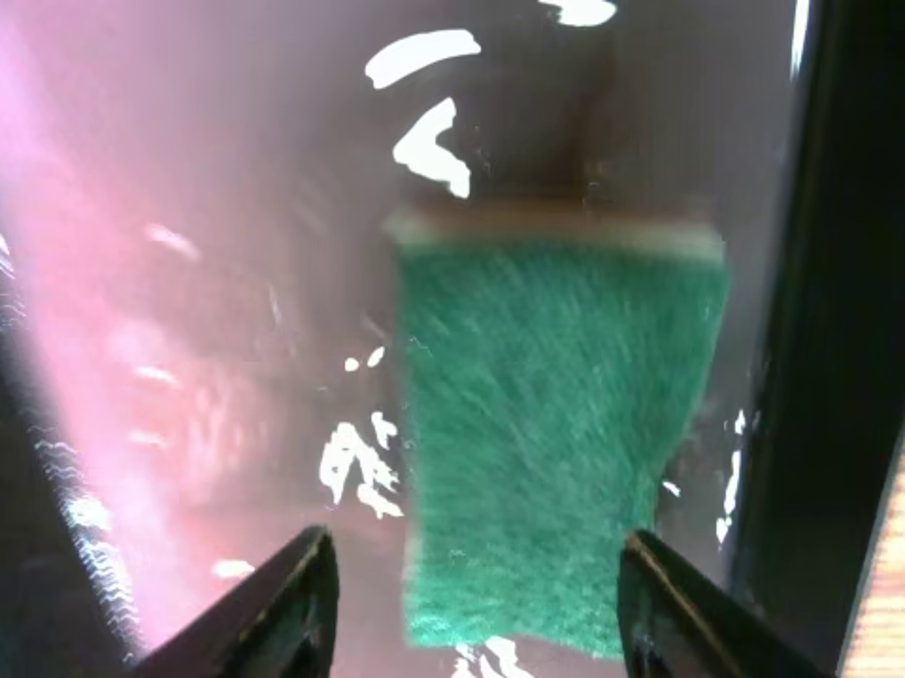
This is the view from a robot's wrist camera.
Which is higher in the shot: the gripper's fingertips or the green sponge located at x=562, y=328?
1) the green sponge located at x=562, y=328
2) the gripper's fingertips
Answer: 1
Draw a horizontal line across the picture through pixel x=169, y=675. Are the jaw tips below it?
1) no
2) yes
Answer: 1
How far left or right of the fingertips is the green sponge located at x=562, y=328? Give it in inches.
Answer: right by 0.7 inches
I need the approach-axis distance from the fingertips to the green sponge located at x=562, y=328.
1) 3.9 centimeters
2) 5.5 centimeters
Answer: 1
